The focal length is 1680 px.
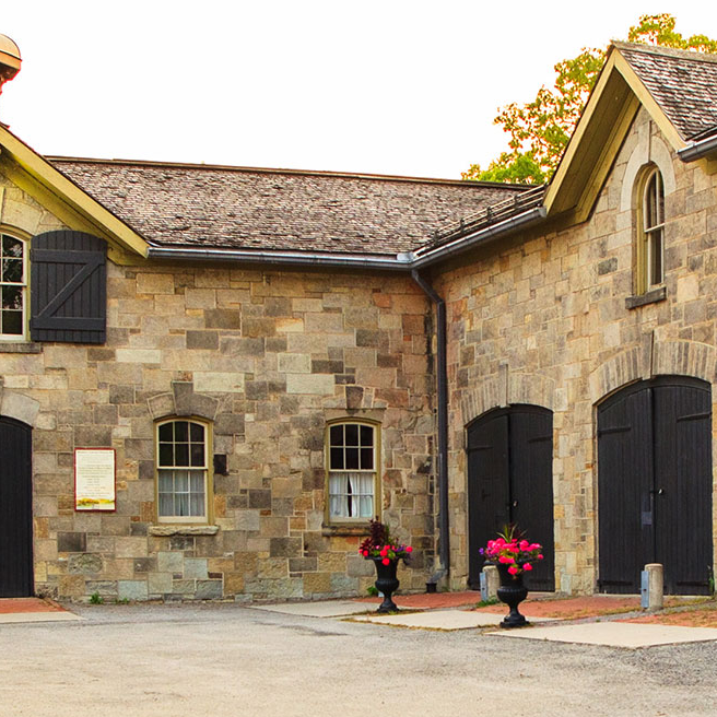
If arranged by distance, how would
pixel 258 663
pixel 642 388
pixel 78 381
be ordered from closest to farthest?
pixel 258 663 < pixel 642 388 < pixel 78 381

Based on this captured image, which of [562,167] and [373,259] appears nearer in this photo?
[562,167]

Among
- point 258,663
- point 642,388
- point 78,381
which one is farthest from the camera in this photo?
point 78,381

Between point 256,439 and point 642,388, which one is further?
point 256,439

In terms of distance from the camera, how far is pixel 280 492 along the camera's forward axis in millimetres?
24960

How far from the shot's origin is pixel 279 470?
81.9 ft

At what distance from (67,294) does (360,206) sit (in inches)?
231

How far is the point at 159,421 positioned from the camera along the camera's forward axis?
24.5 meters

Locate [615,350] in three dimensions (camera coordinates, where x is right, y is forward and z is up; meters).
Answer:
(3.11, 20.27, 0.10)

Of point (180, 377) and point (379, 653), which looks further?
point (180, 377)

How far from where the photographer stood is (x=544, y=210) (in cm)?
2105

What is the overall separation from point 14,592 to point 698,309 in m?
10.7

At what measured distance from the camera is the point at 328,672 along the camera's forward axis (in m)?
13.8

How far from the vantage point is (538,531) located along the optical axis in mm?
22472

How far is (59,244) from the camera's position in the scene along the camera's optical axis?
24.1m

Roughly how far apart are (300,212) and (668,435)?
9.19 meters

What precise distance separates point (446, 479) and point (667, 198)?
24.8ft

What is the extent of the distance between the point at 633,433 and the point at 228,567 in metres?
7.25

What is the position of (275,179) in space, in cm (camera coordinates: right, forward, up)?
(-140, 2838, 303)

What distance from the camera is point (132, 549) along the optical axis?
952 inches

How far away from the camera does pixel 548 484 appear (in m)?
22.2

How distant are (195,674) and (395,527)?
38.9ft

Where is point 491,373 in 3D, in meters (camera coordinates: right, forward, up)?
(1.88, 23.78, -0.21)
